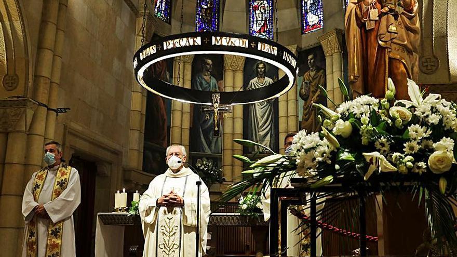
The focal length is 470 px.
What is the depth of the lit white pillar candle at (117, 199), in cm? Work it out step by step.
Edges: (118, 190), (117, 208)
Actual span ~ 23.8 cm
Span in pixels = sqrt((118 - 117)**2 + (208 - 190)**2) = 18 px
Distance from the camera = focal length * actual span / span in pixels = 470 * 23.8 / 18 = 621.4 cm
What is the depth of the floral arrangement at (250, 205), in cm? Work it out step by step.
Edges: (238, 204), (262, 204)
Actual span ~ 29.2 cm
Span in pixels = 262 - 238 = 24 px
Distance from the camera = focal length * actual span / span in pixels = 470 * 29.2 / 24 = 571.8 cm
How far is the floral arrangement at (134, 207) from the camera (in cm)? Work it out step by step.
Edges: (133, 200), (133, 215)
Actual span ~ 19.0 cm
Span in pixels = 215 - 200 = 15 px
Distance from the camera = focal length * actual span / span in pixels = 470 * 19.0 / 15 = 595.3 cm
